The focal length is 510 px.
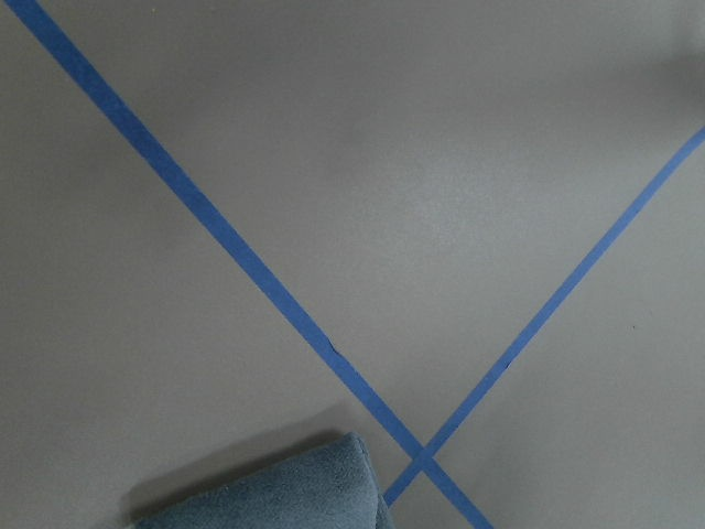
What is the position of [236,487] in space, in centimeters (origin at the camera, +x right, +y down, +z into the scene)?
(-6.0, 11.3, 26.3)

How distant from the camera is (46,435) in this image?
23.2cm

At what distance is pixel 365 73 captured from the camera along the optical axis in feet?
0.909

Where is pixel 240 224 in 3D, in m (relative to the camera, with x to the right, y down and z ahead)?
(-0.056, -0.021, 0.258)

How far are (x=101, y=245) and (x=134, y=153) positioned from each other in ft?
0.146

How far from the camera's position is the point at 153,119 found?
0.236m

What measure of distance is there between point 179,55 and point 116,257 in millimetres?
98

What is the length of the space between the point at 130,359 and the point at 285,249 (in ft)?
0.302

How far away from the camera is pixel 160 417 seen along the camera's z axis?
0.824ft

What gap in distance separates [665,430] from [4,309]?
46.8 cm

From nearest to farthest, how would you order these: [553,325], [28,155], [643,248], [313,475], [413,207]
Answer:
[28,155] → [313,475] → [413,207] → [553,325] → [643,248]

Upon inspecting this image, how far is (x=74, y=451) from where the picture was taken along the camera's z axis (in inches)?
9.32

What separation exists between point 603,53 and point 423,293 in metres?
0.209

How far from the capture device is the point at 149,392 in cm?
24.8

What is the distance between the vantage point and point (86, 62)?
0.223m

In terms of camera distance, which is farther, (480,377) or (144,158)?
(480,377)

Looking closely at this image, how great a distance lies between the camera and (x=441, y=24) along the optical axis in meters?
0.293

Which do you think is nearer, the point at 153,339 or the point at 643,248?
the point at 153,339

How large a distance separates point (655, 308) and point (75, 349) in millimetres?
398

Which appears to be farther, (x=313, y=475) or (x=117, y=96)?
(x=313, y=475)

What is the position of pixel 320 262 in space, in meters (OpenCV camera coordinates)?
(-0.018, -0.002, 0.278)

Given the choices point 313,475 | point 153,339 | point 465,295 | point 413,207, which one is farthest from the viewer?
point 465,295

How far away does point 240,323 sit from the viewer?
10.36 inches
